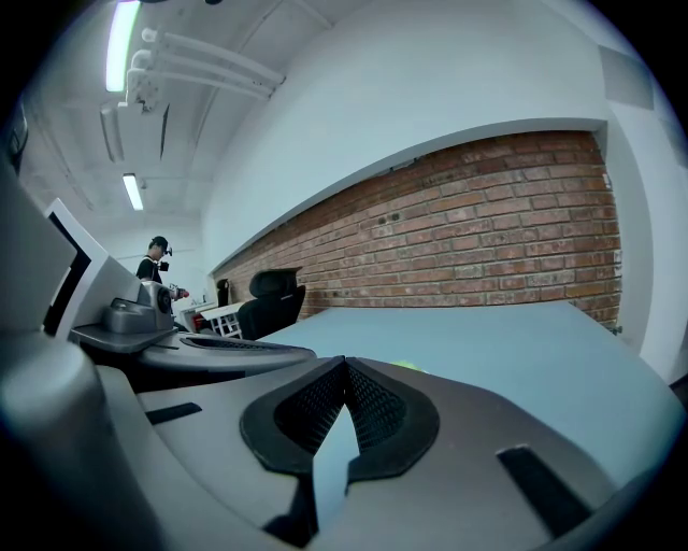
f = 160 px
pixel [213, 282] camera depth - 329 cm
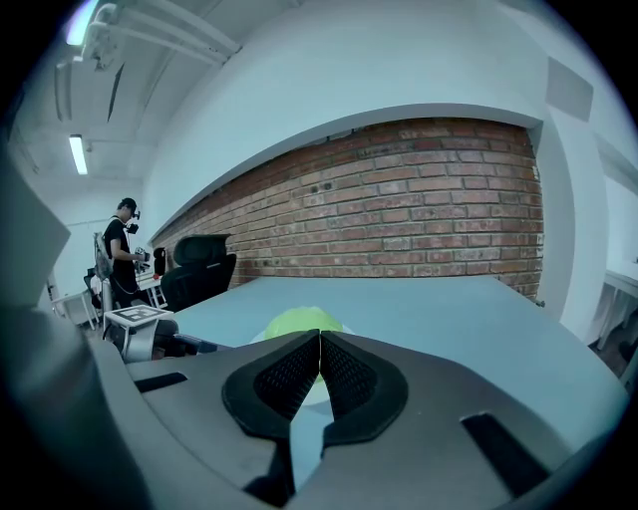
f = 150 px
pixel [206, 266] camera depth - 66 cm
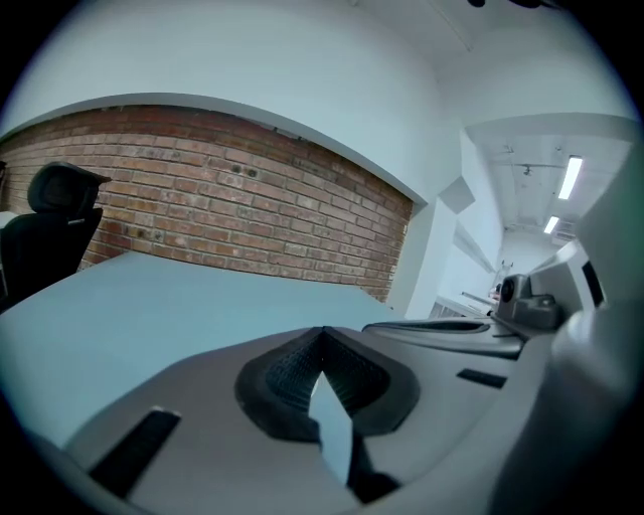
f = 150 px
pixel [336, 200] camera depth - 75 cm
